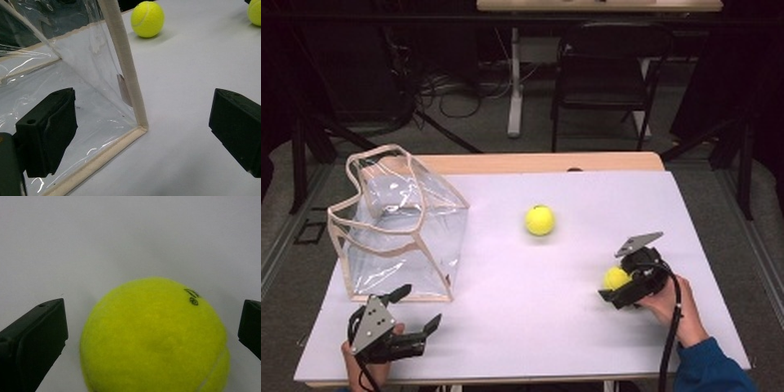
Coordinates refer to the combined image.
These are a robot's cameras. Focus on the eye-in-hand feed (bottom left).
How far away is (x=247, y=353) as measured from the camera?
0.111 m

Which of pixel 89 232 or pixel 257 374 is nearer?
pixel 257 374

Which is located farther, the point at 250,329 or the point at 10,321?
the point at 10,321

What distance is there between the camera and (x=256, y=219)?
0.141m

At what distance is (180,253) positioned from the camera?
135 millimetres

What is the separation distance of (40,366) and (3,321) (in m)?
0.079

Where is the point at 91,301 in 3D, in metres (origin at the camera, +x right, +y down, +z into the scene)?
(-0.027, 0.005, 0.127)

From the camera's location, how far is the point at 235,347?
0.112m

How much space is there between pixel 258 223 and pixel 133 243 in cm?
10.4

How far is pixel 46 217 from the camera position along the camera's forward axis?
0.150 m

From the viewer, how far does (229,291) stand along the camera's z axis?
0.124 m

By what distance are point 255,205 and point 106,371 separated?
173 mm

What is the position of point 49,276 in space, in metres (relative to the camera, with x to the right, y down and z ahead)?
(-0.060, -0.013, 0.134)

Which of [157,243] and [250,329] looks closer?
[250,329]

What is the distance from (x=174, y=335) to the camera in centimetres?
6.7

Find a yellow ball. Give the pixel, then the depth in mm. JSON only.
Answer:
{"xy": [154, 337], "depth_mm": 67}

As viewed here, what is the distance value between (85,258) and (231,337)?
0.118 m

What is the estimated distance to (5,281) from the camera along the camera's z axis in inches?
5.29
